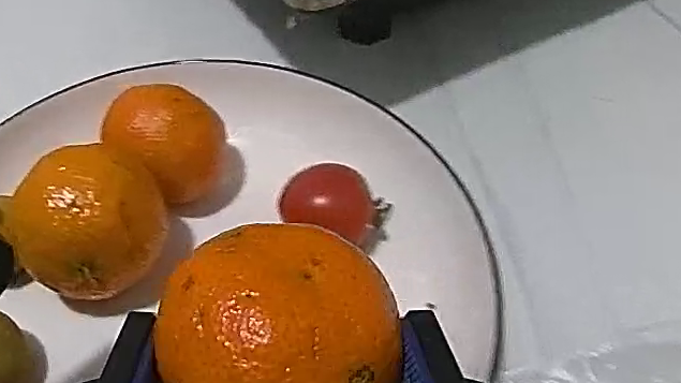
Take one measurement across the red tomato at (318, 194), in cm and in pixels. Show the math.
Real size ≈ 3.0 cm
Opposite edges: (284, 183), (381, 215)
Size in pixels = √((381 - 284)² + (215 - 183)²) = 102 px
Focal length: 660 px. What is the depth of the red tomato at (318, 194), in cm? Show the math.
Depth = focal length × real size / size in pixels = 660 × 3.0 / 102 = 19.4 cm
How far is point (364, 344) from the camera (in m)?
0.102
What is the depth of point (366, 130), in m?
0.210
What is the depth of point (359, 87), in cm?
26.6
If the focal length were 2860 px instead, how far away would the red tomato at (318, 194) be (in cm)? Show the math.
Depth = focal length × real size / size in pixels = 2860 × 3.0 / 102 = 84.1 cm
